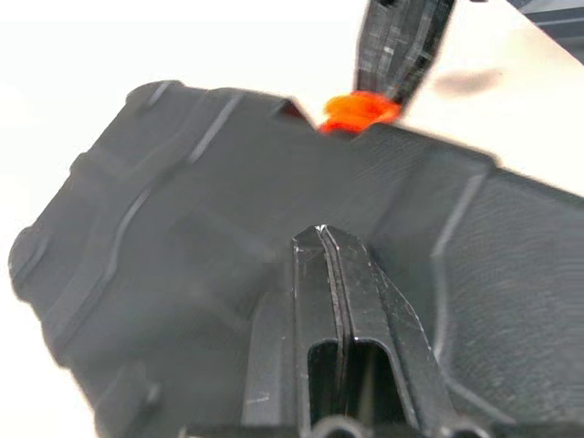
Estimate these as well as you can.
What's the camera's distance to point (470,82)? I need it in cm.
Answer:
16 centimetres.
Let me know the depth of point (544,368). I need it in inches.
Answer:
3 inches.
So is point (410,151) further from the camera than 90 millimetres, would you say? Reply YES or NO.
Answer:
YES.
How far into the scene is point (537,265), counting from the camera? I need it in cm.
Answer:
8 centimetres.
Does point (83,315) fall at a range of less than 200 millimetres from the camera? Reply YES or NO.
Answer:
YES.
